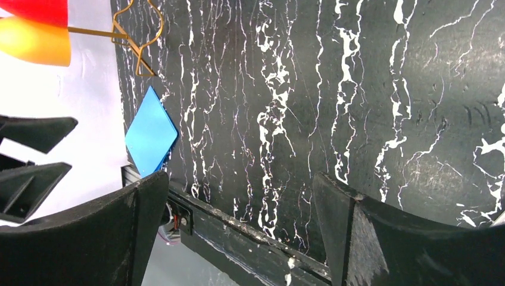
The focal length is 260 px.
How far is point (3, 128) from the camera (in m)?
0.33
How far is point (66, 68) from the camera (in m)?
0.70
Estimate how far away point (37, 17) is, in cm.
40.6
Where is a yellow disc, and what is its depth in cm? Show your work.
Pixel: (36, 42)
Edges: (30, 61), (39, 23)
Span in pixels = sqrt((39 - 30)^2 + (61 - 23)^2) = 39 px
Physical span ≈ 6.5 cm
Distance = focal length * physical span / span in pixels = 260 * 6.5 / 39 = 43.3 cm
